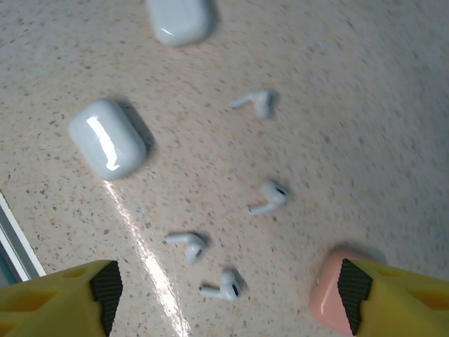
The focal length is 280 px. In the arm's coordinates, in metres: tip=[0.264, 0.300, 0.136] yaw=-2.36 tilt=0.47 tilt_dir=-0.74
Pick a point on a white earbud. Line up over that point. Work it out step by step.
White earbud: pixel (195, 246)
Where the gripper would land: (233, 216)
Error right in the picture ≈ -0.028 m
Error up in the picture ≈ -0.021 m
Picture right, in the arm's axes = (cos(yaw), sin(yaw)) = (cos(-2.36), sin(-2.36)) = (-0.710, -0.704)
Picture up, in the arm's axes = (-sin(yaw), cos(yaw)) = (0.704, -0.710)
Move = error right × picture right + error up × picture up = -0.028 × (-0.710, -0.704) + (-0.021) × (0.704, -0.710) = (0.005, 0.035) m
New position = tip + move = (0.264, 0.300) + (0.005, 0.035) = (0.269, 0.335) m
Distance to move = √(0.005² + 0.035²) = 0.035 m
Lined up before the move (within 0.02 m)? 0.035 ≥ 0.02, so no
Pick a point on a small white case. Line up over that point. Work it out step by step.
Small white case: pixel (105, 136)
Where the gripper would land: (233, 216)
Error right in the picture ≈ -0.094 m
Error up in the picture ≈ 0.062 m
Picture right, in the arm's axes = (cos(yaw), sin(yaw)) = (cos(-2.36), sin(-2.36)) = (-0.710, -0.704)
Picture up, in the arm's axes = (-sin(yaw), cos(yaw)) = (0.704, -0.710)
Move = error right × picture right + error up × picture up = -0.094 × (-0.710, -0.704) + 0.062 × (0.704, -0.710) = (0.110, 0.022) m
New position = tip + move = (0.264, 0.300) + (0.110, 0.022) = (0.374, 0.322) m
Distance to move = √(0.110² + 0.022²) = 0.112 m
Lined up before the move (within 0.02 m)? 0.112 ≥ 0.02, so no
